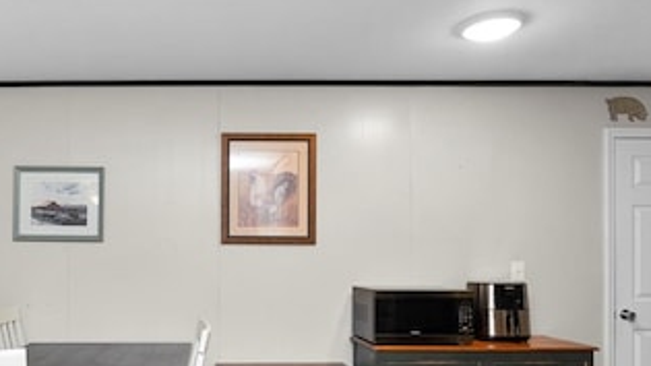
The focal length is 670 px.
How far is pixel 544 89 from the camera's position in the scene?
434 cm

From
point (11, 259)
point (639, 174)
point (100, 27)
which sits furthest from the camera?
point (639, 174)

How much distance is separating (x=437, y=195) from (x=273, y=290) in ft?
3.62

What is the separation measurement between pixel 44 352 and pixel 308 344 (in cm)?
150

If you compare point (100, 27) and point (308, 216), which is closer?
point (100, 27)

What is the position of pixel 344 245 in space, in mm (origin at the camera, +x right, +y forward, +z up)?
(94, 4006, -365)

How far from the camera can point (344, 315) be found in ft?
12.9

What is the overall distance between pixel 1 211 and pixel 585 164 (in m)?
3.42

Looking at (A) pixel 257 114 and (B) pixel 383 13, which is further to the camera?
(A) pixel 257 114

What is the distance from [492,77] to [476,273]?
1.12m

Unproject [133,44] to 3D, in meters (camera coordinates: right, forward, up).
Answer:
(-0.93, 3.23, 0.67)

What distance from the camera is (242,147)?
12.9 feet

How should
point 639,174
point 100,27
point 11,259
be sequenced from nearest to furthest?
point 100,27 < point 11,259 < point 639,174

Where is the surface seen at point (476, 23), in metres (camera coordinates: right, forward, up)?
(0.62, 3.15, 0.67)

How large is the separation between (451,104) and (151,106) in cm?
175

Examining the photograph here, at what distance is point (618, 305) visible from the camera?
4267 millimetres

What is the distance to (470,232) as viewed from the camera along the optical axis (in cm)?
417

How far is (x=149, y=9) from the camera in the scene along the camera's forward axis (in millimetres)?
2805

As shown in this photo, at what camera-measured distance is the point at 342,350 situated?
12.9 feet

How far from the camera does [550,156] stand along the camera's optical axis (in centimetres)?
430

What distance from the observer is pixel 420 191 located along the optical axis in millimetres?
4133

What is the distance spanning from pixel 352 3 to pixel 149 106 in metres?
1.51

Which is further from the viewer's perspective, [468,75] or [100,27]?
[468,75]
